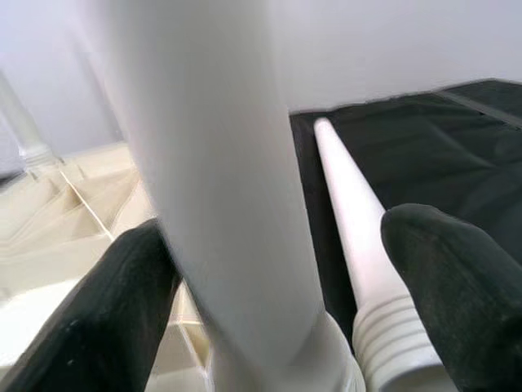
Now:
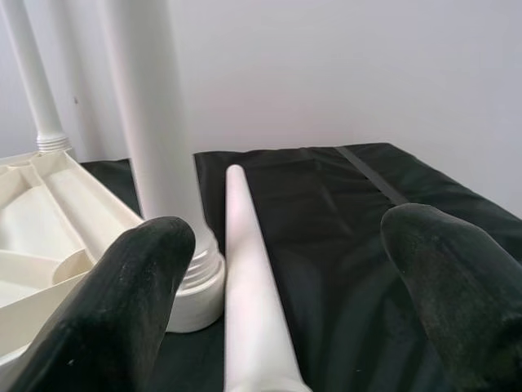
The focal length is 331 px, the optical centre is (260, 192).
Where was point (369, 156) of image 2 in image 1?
[477, 94]
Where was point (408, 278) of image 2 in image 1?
on the gripper
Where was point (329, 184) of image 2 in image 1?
[439, 125]
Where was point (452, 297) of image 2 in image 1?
on the gripper
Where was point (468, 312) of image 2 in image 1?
on the gripper
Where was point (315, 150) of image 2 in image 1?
[409, 97]
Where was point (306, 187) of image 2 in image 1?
[415, 130]
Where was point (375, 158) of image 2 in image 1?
[483, 95]
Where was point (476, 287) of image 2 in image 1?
on the gripper
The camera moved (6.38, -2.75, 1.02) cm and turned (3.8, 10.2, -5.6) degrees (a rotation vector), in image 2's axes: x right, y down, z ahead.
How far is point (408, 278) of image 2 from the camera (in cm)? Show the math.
In image 1: it moves with the camera, so can't triangulate
Depth ≈ 8.7 cm
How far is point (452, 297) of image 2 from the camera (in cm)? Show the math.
In image 1: it moves with the camera, so can't triangulate
Depth ≈ 6.8 cm
